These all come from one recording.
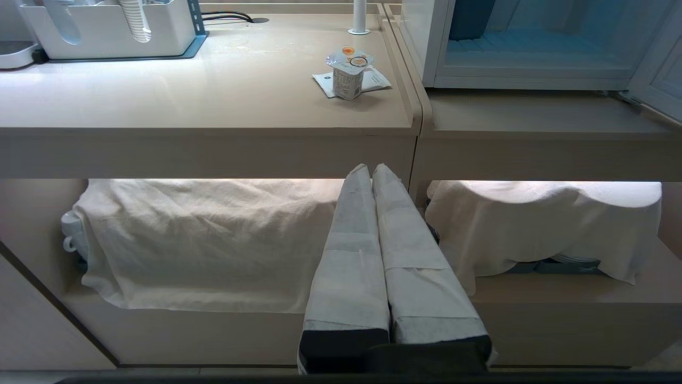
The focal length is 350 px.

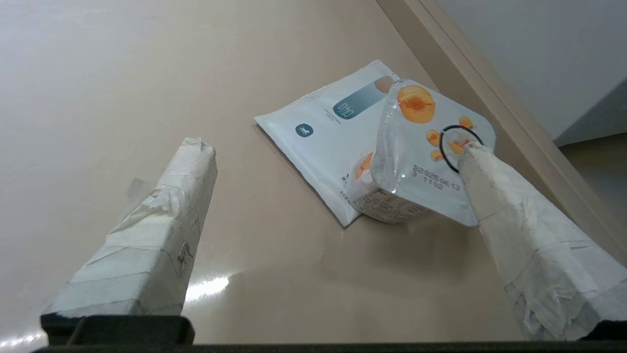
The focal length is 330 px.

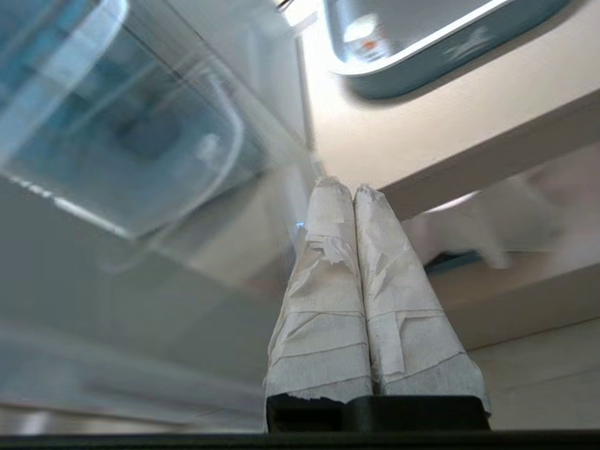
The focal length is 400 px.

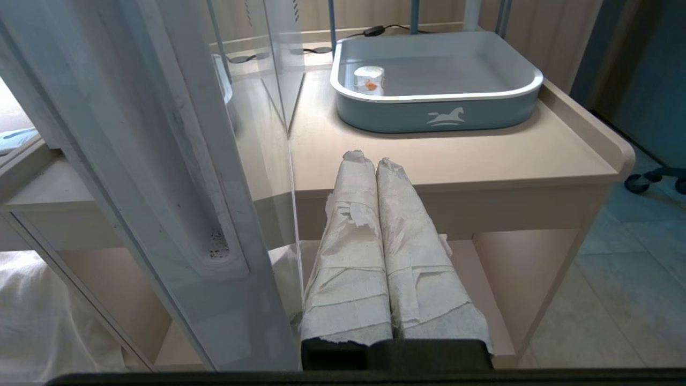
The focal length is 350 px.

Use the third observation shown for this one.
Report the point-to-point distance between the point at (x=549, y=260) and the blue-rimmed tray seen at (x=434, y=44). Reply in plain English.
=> Roughly 551 mm.
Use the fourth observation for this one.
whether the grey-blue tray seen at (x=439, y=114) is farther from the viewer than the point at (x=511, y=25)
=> no
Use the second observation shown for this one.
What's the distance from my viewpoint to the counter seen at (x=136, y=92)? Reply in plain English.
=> Roughly 246 mm from the viewpoint.
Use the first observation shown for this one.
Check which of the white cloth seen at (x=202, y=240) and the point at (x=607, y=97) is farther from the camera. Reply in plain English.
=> It's the white cloth seen at (x=202, y=240).
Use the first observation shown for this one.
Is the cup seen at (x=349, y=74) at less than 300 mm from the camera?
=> no
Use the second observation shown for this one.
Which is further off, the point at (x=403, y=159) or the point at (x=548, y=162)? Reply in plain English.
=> The point at (x=548, y=162) is farther.
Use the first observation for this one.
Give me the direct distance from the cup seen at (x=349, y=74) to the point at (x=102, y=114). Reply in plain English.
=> Roughly 401 mm in a straight line.
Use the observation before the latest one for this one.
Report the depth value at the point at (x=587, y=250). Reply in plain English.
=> The depth is 771 mm.
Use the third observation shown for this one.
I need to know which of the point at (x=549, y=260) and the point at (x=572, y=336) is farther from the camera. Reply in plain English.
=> The point at (x=572, y=336) is farther.
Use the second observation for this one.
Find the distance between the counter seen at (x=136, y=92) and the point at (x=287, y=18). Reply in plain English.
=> About 161 mm apart.
